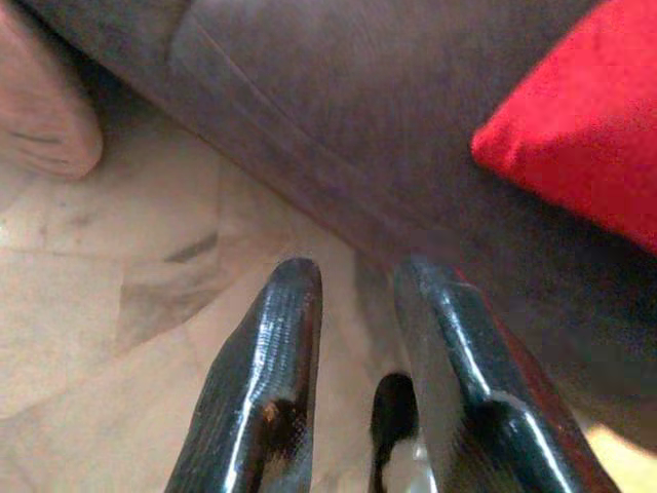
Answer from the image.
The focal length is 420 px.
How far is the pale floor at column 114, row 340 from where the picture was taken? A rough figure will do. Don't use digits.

Sixty-six centimetres.

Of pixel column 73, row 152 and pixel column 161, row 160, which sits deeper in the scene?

Pixel column 161, row 160.

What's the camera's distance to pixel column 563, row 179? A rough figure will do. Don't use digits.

Twenty-four centimetres.

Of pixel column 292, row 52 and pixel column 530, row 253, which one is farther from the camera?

Pixel column 292, row 52.

